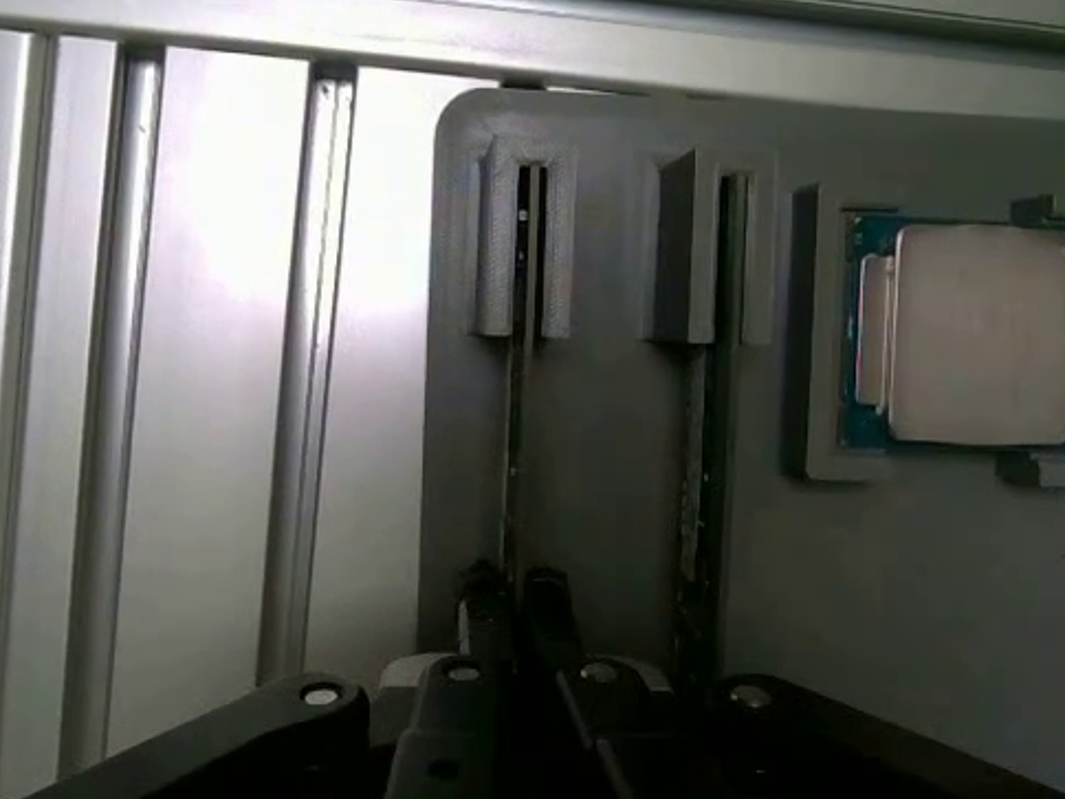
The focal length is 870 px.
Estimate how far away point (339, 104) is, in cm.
18.1
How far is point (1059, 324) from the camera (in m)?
0.163
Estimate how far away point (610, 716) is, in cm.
9.7
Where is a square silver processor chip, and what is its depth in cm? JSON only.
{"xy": [980, 318], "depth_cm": 16.2}
